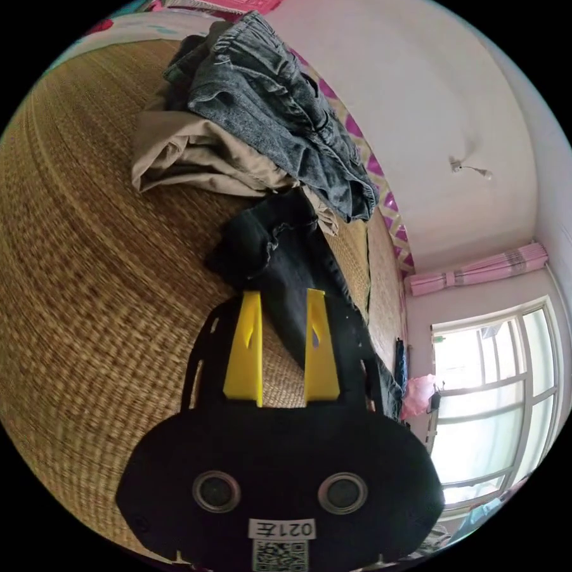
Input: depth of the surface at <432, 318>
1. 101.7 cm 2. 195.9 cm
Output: 2
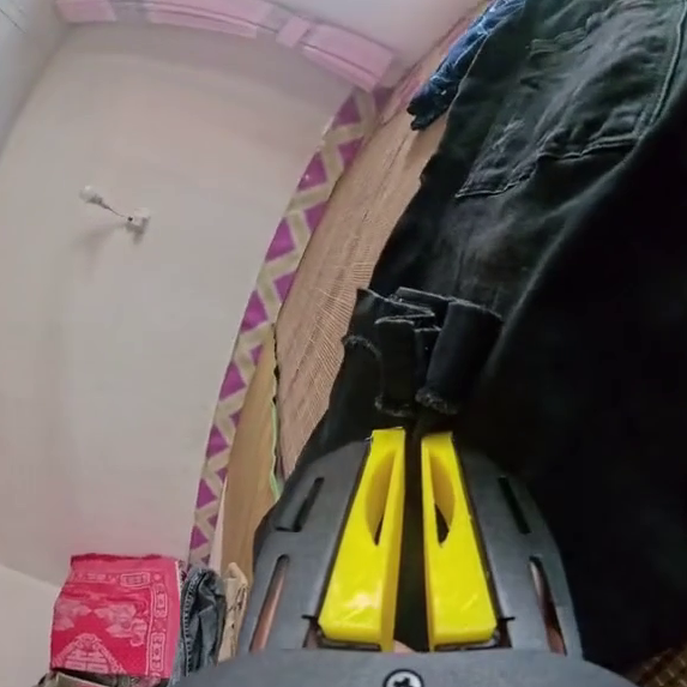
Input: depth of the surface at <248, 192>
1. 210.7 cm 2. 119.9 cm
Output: 1
